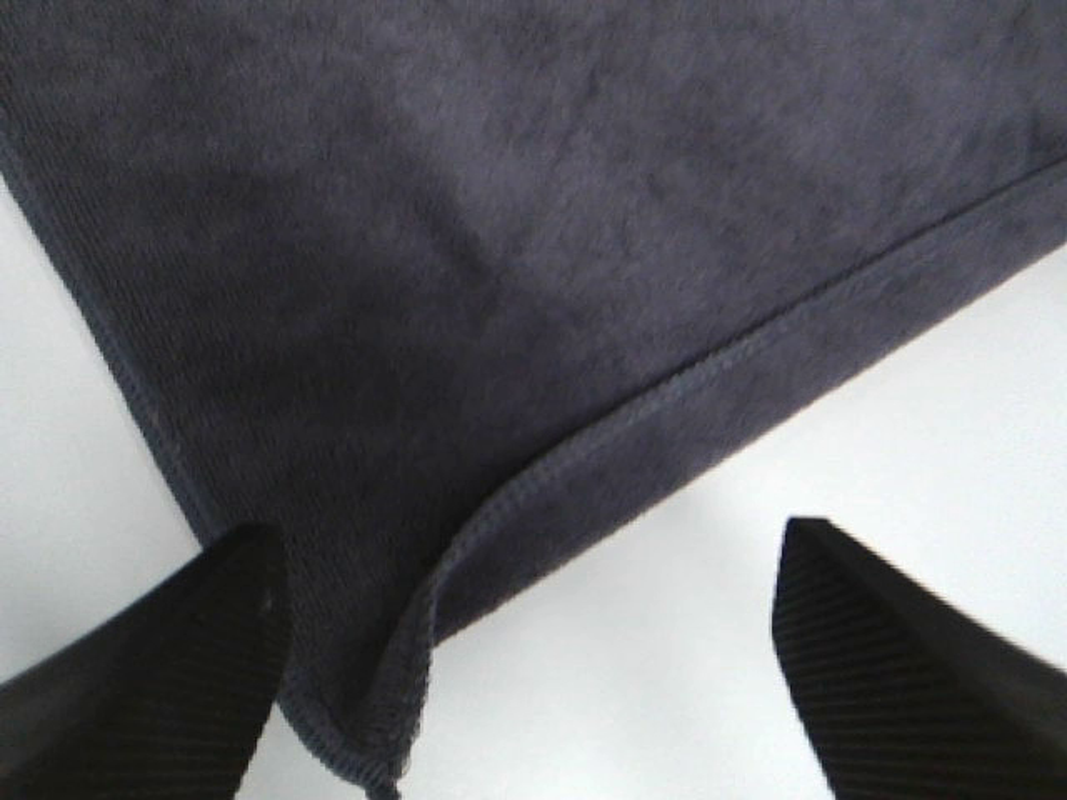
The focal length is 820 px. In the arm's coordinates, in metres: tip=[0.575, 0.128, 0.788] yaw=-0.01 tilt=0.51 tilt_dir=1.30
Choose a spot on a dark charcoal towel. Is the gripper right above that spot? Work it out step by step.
Dark charcoal towel: pixel (439, 279)
Spot straight below the gripper: (485, 543)
Offset right in the picture ~ -0.012 m
Offset up in the picture ~ 0.059 m
Picture right, in the arm's axes = (cos(yaw), sin(yaw)) = (cos(-0.01), sin(-0.01)) = (1.000, -0.010)
Picture up, in the arm's axes = (-sin(yaw), cos(yaw)) = (0.010, 1.000)
Move = offset right * picture right + offset up * picture up = -0.012 * (1.000, -0.010) + 0.059 * (0.010, 1.000) = (-0.011, 0.059) m
Goal = tip + move = (0.575, 0.128) + (-0.011, 0.059) = (0.564, 0.187) m
Distance to move = sqrt((-0.011)**2 + 0.059**2) = 0.060 m
Lined up (within 0.02 m)? 0.060 >= 0.02, so no
